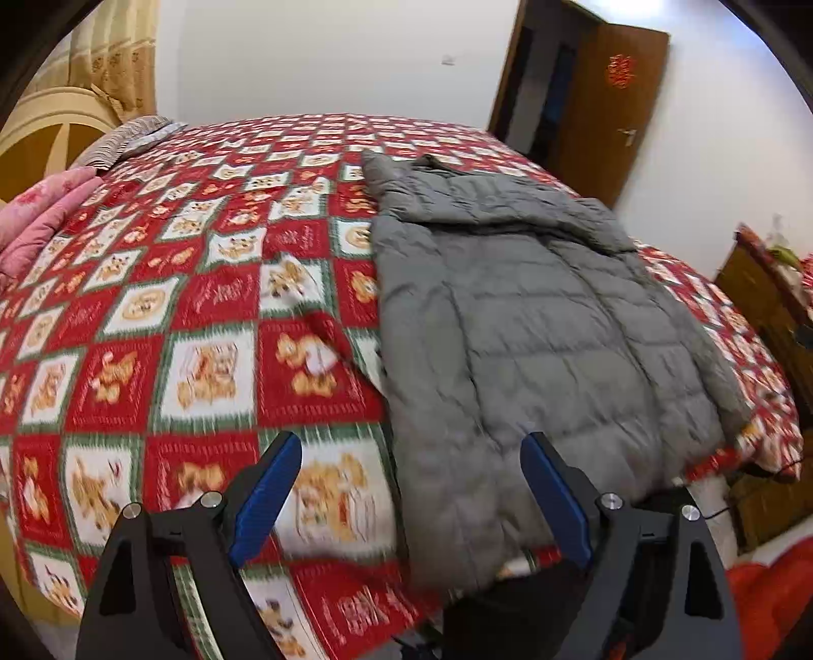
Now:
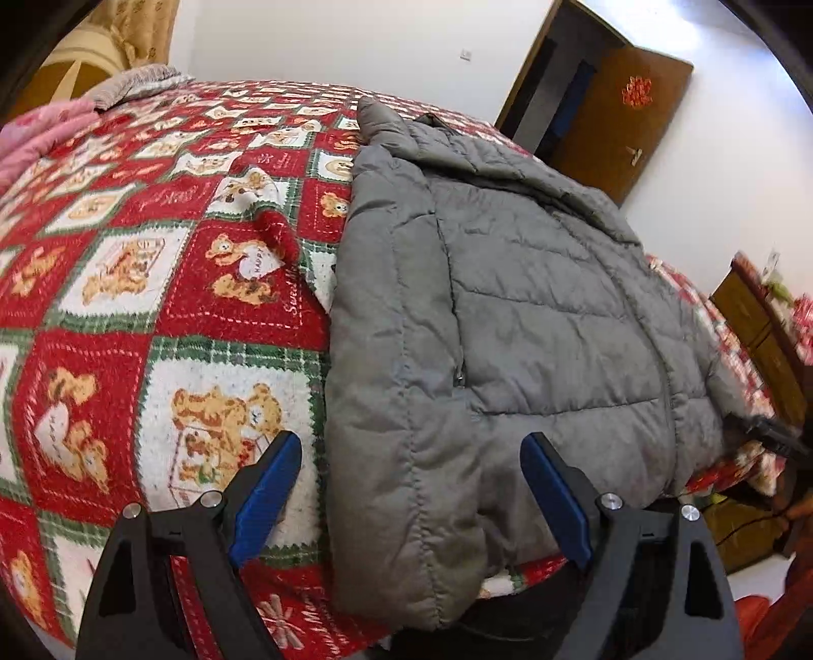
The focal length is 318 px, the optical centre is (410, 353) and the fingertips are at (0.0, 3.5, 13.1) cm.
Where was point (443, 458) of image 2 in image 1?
[472, 487]
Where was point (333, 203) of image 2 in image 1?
[362, 284]
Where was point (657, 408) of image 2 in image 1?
[642, 421]
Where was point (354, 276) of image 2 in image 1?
[398, 372]
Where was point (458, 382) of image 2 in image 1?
[478, 431]
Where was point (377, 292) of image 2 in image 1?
[417, 384]
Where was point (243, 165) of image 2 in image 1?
[274, 251]
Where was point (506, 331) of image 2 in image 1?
[511, 385]
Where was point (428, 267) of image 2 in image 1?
[449, 347]
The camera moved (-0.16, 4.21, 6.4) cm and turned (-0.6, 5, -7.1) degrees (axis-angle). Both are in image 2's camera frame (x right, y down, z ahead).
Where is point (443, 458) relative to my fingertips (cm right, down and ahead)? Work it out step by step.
In image 1: (472, 487)
Lens distortion: too large to triangulate
Depth by eye ≈ 11.0 cm
Right of the camera ≈ 1.2 cm
Down from the camera ≈ 3.8 cm
Offset = (right, down, depth) − fingertips = (1.2, 3.8, 11.0) − (0.0, 3.5, 13.1) = (1.2, 0.3, -2.1) cm
If I closed now, would that point be between the fingertips? yes
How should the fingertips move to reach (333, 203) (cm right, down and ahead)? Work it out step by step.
In image 1: (362, 284)
Lens distortion: too large to triangulate
Depth by eye ≈ 22.2 cm
Right of the camera ≈ -6.0 cm
Down from the camera ≈ -11.6 cm
Offset = (right, down, depth) − fingertips = (-6.0, -11.6, 22.2) − (0.0, 3.5, 13.1) = (-6.0, -15.1, 9.1) cm
If I closed now, would that point be between the fingertips? no
